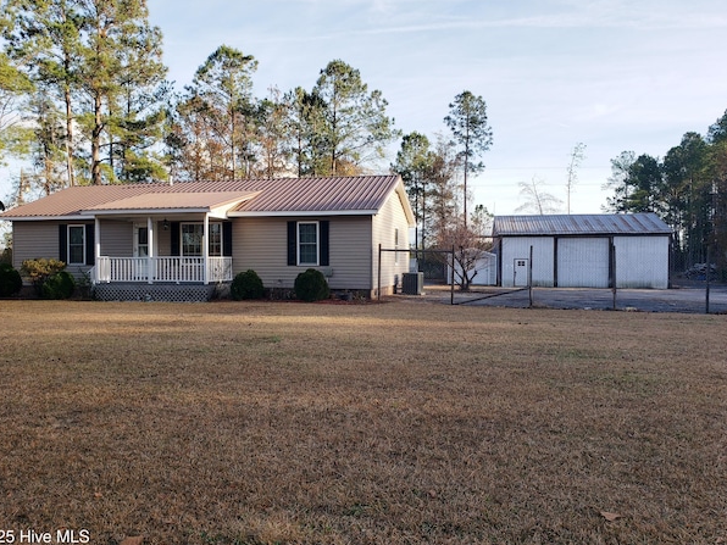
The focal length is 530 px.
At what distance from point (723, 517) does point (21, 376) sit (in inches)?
255

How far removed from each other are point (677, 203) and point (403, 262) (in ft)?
114

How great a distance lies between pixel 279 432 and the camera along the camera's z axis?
411cm

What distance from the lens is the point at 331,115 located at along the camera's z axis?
3244 cm

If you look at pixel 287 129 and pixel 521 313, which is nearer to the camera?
pixel 521 313

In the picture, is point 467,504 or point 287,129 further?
point 287,129

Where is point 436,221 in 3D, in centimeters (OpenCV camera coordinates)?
(505, -358, 3711)

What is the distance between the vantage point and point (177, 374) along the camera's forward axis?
597 cm

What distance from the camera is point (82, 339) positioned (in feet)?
27.8

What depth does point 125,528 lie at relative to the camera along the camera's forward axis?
2698mm

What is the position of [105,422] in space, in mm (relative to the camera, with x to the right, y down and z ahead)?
(-2117, 1230, 4318)

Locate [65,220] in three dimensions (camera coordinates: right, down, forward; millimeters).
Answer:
(-10738, -1889, 18897)

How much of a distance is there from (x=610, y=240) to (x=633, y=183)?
2710 cm

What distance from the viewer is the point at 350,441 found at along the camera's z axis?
391 centimetres

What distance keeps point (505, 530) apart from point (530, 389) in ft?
9.47

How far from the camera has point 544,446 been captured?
3.85 m

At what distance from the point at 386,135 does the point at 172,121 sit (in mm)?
12855

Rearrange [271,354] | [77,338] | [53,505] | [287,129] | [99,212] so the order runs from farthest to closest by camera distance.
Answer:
[287,129]
[99,212]
[77,338]
[271,354]
[53,505]

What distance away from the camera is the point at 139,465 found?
3.45 m

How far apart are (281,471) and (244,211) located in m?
14.9

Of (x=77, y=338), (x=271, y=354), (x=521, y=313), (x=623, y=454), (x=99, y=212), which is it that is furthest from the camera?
(x=99, y=212)

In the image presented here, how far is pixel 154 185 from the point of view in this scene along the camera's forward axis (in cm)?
2182

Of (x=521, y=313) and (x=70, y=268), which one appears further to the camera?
(x=70, y=268)
